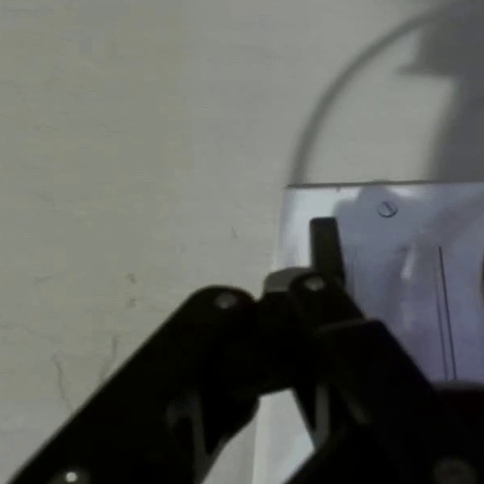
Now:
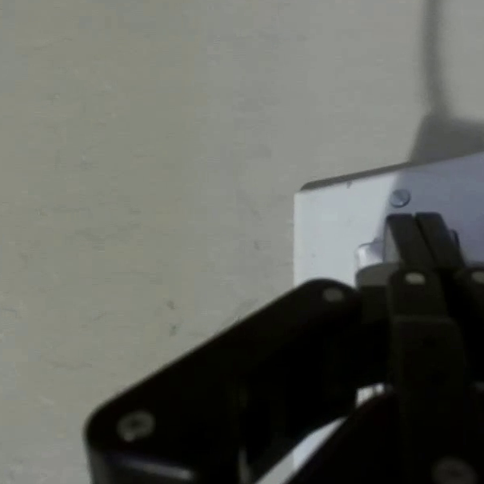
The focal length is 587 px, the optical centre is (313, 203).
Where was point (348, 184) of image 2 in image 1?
[336, 190]
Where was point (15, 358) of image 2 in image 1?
out of view
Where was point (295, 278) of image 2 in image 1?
[274, 268]
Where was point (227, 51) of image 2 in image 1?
[221, 54]
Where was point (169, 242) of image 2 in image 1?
[137, 217]
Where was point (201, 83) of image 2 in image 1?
[190, 76]
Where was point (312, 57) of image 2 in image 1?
[308, 75]
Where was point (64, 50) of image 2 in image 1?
[41, 18]
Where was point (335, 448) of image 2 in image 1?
on the gripper
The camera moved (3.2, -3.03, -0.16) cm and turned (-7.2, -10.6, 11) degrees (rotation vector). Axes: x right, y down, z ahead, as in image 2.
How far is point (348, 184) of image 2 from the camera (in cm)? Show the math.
In image 1: (336, 190)
Lens distortion: small
With the camera's turn undone = (336, 190) rotated by (7.2, 10.6, -11) degrees = (437, 100)
Parallax in x = 437 - 348 = 89 px
Pixels from centre = 437 - 313 = 124 px
Depth = (focal length * move right - pixels from centre * move ahead) / parallax = (587 * 3.2 - 124 * (-0.16)) / 89 = (1878.4 - (-19.84)) / 89 = 1898.24 / 89 = 21.3 cm
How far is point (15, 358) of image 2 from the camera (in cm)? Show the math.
In image 1: out of view, so can't triangulate
Depth ~ 23.2 cm
